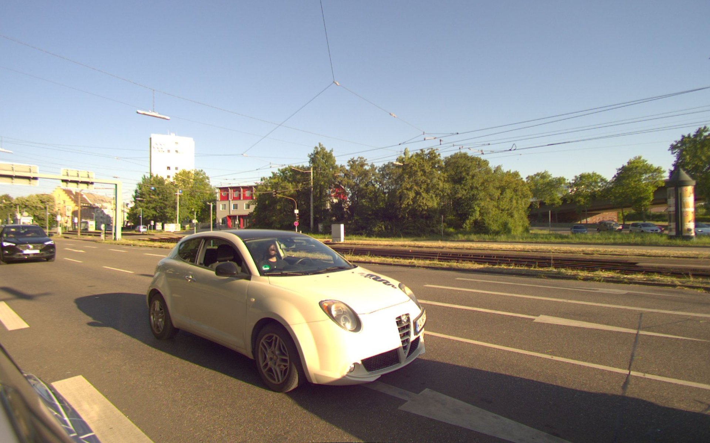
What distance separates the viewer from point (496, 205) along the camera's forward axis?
5647 cm

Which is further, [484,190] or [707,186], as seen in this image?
[707,186]

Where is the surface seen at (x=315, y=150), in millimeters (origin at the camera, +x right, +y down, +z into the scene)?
(-5714, -11454, 62417)

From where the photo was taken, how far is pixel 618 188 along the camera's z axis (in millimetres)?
73335

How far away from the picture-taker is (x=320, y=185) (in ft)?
204

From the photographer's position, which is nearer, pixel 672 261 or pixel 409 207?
pixel 672 261

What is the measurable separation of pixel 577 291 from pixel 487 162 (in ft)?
140

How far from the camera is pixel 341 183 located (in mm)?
54434

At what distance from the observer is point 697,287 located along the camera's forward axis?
843 cm

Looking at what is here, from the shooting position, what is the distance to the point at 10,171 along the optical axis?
31.5 meters

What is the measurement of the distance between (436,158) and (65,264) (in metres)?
39.0

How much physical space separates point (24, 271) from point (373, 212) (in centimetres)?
4138

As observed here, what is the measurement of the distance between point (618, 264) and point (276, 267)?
15772mm

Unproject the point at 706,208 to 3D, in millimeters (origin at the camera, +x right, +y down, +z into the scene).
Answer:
(54797, -1712, 56562)

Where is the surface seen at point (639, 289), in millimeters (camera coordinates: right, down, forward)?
(6783, 1570, 8644)

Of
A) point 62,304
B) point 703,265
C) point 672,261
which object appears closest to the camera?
point 62,304

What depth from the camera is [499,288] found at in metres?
8.76

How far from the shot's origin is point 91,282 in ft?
33.7

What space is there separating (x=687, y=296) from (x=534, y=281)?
9.86ft

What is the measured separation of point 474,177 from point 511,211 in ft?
29.2

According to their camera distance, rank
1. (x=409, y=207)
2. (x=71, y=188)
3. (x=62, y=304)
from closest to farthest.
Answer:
1. (x=62, y=304)
2. (x=71, y=188)
3. (x=409, y=207)

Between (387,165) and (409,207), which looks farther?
(387,165)

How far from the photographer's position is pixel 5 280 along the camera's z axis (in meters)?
11.1
